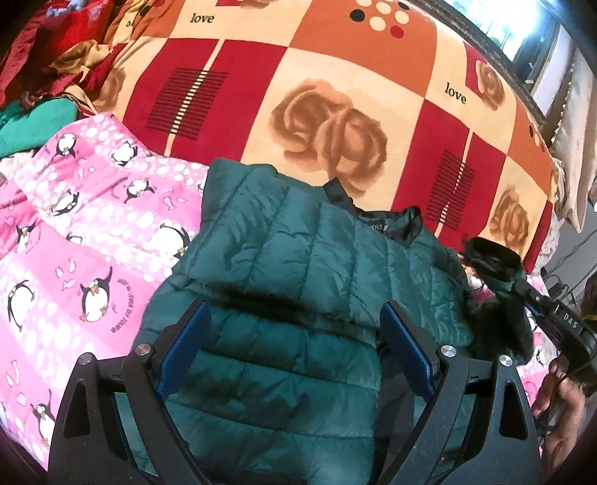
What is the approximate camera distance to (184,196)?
274 mm

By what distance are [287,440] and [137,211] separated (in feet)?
0.892

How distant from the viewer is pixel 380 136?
1.108ft

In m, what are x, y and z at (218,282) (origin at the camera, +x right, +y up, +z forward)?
(-0.062, -0.031, 0.177)

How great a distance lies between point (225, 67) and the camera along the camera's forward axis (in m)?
0.306

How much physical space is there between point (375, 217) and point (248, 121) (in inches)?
10.14

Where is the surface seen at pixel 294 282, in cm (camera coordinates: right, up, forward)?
(-0.1, -3.2, 19.4)

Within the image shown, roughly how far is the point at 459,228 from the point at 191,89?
1.911 ft

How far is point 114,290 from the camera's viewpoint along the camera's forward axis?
159 millimetres

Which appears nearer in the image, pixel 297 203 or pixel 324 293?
pixel 324 293

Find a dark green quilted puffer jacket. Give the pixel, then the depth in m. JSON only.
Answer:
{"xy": [298, 261], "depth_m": 0.210}

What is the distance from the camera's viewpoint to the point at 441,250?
360mm

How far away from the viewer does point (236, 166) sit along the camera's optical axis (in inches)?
10.18

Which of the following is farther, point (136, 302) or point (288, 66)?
point (288, 66)

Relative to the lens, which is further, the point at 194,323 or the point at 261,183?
the point at 261,183

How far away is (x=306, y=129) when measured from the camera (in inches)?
13.11

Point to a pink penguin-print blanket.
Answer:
(86, 238)

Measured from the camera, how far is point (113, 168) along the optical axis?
0.851ft

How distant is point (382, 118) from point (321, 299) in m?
0.318
